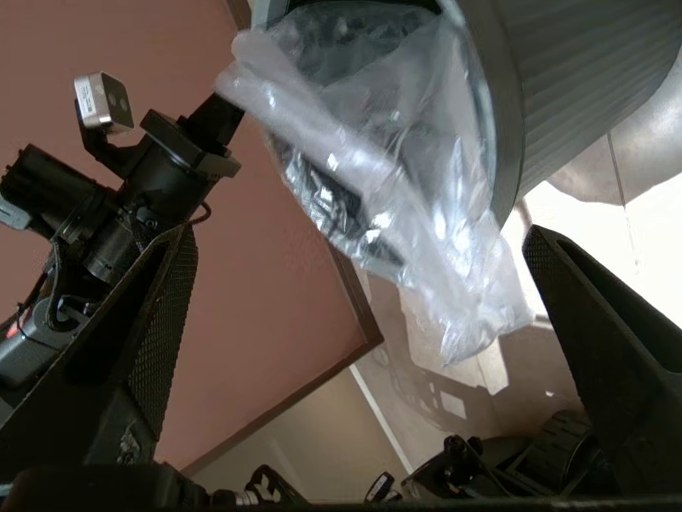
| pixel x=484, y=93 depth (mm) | 217 |
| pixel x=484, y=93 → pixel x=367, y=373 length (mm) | 1139 |
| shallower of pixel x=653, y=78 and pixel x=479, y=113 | pixel x=479, y=113 |
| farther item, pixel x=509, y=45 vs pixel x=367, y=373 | pixel x=367, y=373 |
